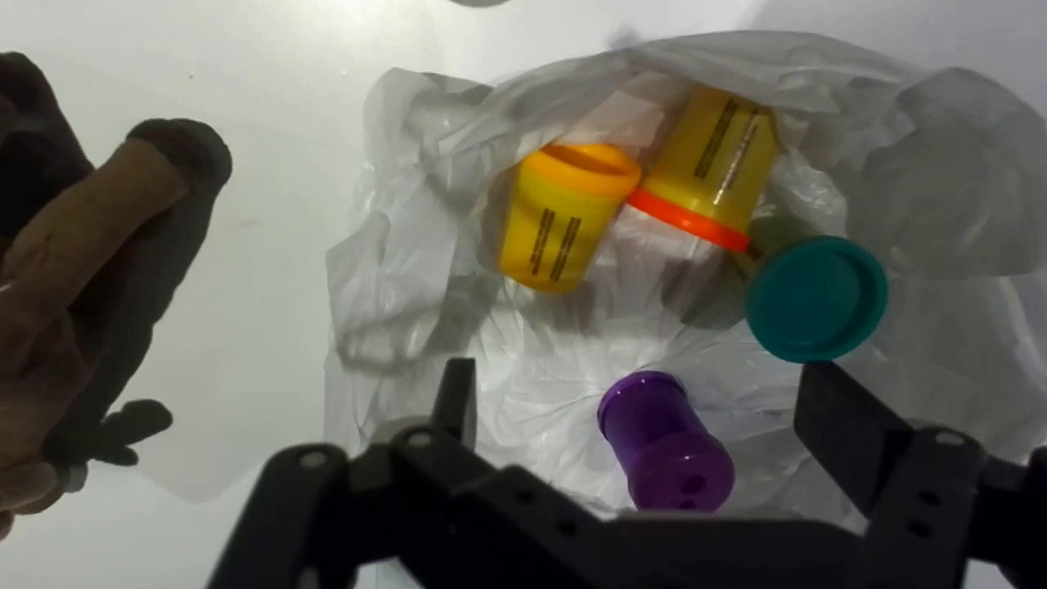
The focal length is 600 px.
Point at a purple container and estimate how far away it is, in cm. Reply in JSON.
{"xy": [667, 445], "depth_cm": 25.1}
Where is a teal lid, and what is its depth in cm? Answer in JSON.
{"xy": [818, 298], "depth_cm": 23.1}
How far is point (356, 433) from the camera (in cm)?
20.7
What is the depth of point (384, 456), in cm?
11.5
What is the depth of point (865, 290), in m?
0.228
